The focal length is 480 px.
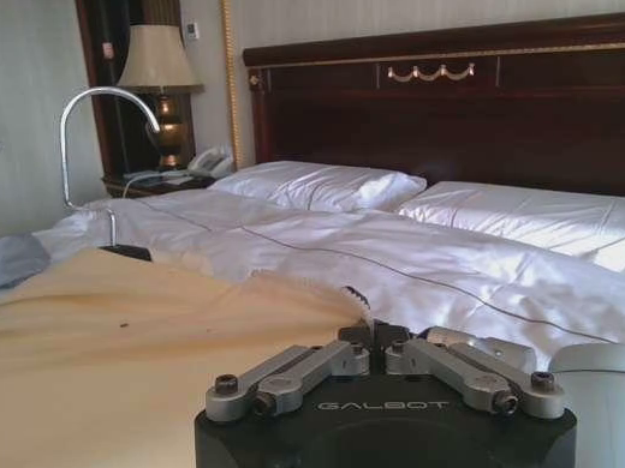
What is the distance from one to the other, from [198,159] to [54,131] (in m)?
1.590

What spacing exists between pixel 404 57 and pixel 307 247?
1025 mm

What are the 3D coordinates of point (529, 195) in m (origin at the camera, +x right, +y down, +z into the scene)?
(0.672, -0.121, 1.418)

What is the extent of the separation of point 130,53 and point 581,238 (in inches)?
88.11

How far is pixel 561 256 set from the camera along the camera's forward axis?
94.1 centimetres

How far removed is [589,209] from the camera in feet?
4.087

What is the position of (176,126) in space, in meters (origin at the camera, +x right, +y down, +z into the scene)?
(-0.713, -0.566, 2.525)

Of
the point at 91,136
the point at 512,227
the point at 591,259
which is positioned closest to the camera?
the point at 591,259

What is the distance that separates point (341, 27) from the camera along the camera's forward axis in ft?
6.437

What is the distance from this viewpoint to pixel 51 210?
3.457 metres

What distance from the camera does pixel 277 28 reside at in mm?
2193

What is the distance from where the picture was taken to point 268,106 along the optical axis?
228.8 cm

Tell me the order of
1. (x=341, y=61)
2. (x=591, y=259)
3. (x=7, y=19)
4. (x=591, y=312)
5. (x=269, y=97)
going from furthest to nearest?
(x=7, y=19) → (x=269, y=97) → (x=341, y=61) → (x=591, y=259) → (x=591, y=312)

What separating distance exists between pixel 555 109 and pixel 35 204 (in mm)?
3311

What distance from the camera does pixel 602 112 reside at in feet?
4.489

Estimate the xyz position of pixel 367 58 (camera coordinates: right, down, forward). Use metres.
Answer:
(0.219, -0.701, 1.859)

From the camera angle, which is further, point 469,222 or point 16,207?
point 16,207

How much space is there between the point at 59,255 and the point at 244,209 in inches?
21.02

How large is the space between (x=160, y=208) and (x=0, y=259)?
49.0 centimetres

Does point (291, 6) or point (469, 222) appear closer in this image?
point (469, 222)

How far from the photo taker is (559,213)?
1229 millimetres

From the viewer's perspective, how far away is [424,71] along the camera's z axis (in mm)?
1715

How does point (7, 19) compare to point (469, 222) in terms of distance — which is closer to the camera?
point (469, 222)
